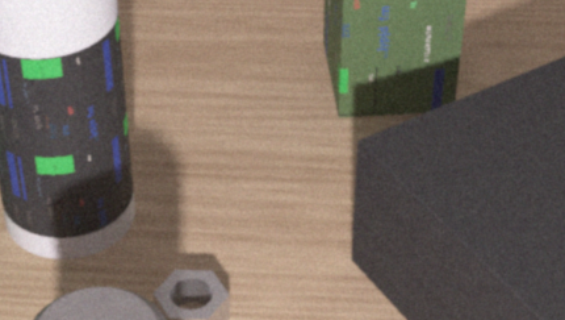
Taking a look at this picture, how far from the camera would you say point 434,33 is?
30.55 inches

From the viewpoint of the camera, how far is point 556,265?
60.8 centimetres

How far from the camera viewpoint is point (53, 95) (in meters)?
0.652

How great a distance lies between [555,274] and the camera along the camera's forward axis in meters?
0.604

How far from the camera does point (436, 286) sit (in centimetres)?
65.3

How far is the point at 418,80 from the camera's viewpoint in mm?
797

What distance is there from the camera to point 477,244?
0.617 m
